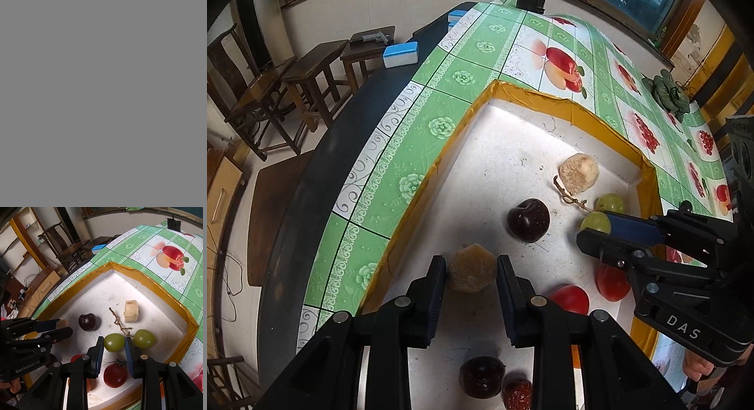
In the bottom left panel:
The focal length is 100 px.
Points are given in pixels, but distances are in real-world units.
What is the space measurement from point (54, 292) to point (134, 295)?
0.572 feet

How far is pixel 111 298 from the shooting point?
0.555 feet

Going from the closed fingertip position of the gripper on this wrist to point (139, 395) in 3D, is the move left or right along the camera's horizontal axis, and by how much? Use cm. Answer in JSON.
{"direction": "right", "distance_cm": 2.0}

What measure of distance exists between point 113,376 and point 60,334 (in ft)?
0.308

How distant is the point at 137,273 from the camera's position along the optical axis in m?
0.129

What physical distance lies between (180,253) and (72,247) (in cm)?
148.3

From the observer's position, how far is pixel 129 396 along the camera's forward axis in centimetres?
7.4

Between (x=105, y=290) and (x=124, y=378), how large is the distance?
5.88 inches

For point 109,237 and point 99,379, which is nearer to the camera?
point 99,379

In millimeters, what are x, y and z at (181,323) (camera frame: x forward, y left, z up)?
(97, -110, -18)

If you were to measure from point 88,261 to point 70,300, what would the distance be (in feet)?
0.500

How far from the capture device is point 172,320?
11.6cm

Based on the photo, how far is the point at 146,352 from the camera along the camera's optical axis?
0.114 m

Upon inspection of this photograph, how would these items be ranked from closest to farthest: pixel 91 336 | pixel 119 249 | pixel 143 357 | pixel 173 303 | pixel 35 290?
pixel 143 357 → pixel 173 303 → pixel 91 336 → pixel 119 249 → pixel 35 290

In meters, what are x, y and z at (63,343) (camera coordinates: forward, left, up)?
(0.161, 0.074, -0.063)

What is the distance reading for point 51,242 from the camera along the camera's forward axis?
109.4cm

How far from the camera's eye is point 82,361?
7.2 centimetres

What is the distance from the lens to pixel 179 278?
0.481ft

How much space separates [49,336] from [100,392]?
4.35 inches

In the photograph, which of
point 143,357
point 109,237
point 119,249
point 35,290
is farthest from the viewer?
point 35,290

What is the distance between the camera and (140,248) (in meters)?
0.188

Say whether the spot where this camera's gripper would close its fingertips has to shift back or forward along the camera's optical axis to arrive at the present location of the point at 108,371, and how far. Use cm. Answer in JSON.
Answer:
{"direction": "back", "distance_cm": 2.8}

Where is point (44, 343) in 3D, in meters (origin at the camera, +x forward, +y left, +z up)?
(0.099, 0.072, -0.041)

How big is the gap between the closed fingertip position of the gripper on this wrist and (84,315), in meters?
0.058

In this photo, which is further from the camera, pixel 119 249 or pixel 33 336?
pixel 119 249

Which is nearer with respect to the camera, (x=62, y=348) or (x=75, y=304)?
(x=62, y=348)

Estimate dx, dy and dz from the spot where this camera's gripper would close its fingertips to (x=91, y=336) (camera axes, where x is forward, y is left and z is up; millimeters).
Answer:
(25, 34, -1)
